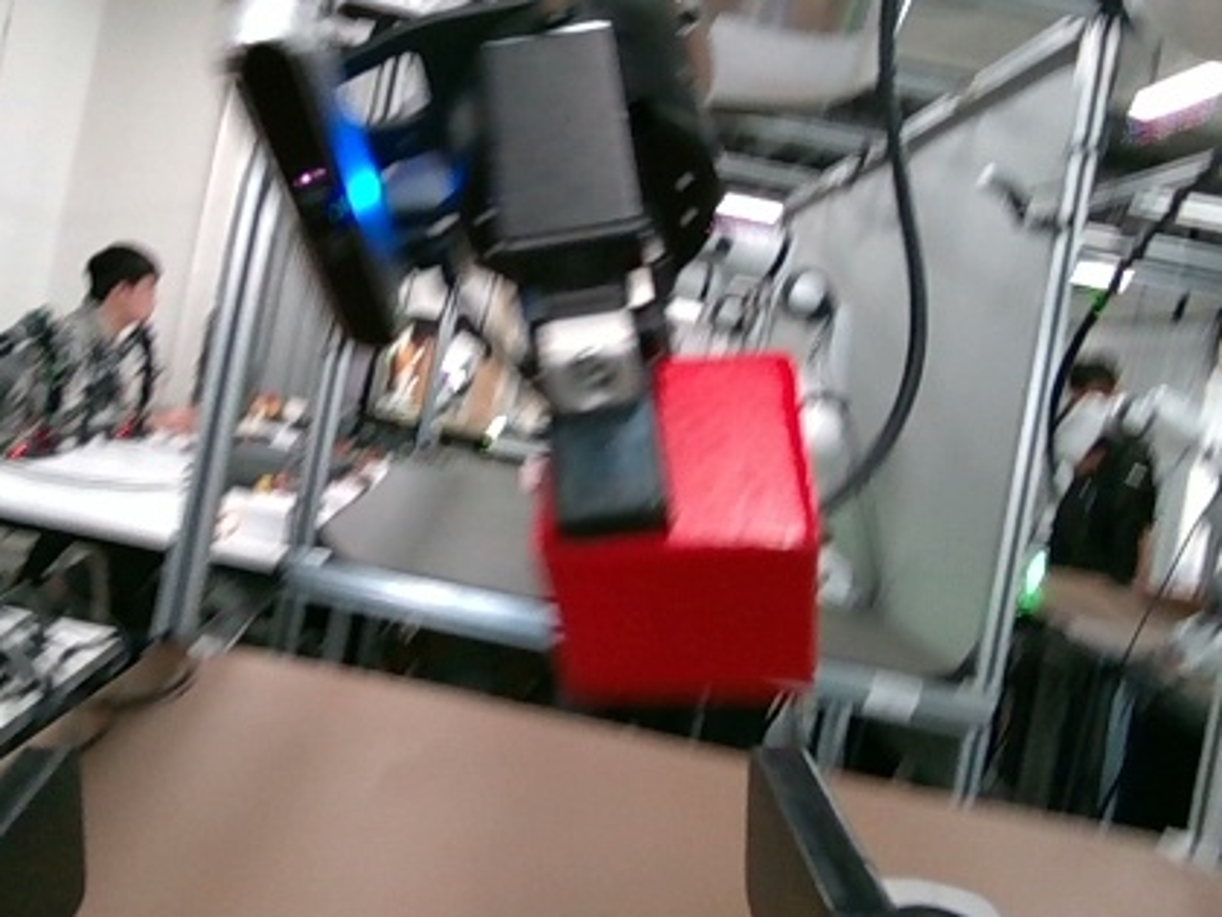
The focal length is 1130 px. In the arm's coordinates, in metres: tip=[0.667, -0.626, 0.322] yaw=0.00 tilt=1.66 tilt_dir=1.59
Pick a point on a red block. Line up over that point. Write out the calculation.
Red block: pixel (685, 522)
Going straight down, the gripper lands: below the picture
Error right in the picture ≈ 0.063 m
Error up in the picture ≈ 0.162 m
Picture right, in the arm's axes = (cos(yaw), sin(yaw)) = (cos(0.00), sin(0.00)) = (1.000, 0.000)
Picture up, in the arm's axes = (-sin(yaw), cos(yaw)) = (0.000, 1.000)
Move = error right × picture right + error up × picture up = 0.063 × (1.000, 0.000) + 0.162 × (0.000, 1.000) = (0.063, 0.162) m
Target = tip + move = (0.667, -0.626) + (0.063, 0.162) = (0.730, -0.464) m
Distance to move = √(0.063² + 0.162²) = 0.174 m
Already lined up (within 0.02 m)? 0.174 ≥ 0.02, so no
